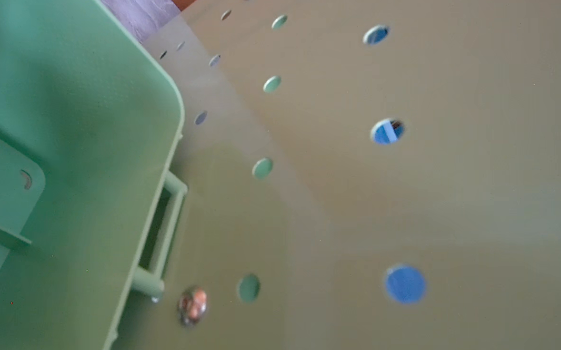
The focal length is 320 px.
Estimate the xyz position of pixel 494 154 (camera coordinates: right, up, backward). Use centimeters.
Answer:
(3.8, 0.3, -7.1)

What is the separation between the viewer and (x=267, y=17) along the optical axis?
0.477 ft

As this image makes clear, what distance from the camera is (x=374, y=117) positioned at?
0.088 m

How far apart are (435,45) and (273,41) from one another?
0.202ft

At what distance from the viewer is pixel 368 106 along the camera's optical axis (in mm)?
91

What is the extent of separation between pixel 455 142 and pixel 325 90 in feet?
0.129

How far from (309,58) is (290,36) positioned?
0.019 m

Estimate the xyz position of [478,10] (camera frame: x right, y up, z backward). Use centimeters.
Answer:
(4.4, 3.6, -8.9)

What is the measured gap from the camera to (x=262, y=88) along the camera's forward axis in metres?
0.120

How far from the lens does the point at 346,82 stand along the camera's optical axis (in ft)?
0.328

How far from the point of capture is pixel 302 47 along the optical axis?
12.0cm

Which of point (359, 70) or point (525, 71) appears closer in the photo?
point (525, 71)

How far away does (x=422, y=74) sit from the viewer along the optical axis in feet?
0.287

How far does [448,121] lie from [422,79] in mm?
14

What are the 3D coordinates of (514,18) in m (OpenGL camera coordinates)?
(0.048, 0.031, -0.083)

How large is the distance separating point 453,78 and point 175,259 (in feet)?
0.288

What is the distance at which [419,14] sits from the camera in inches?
3.88

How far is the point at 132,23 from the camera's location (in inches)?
9.32
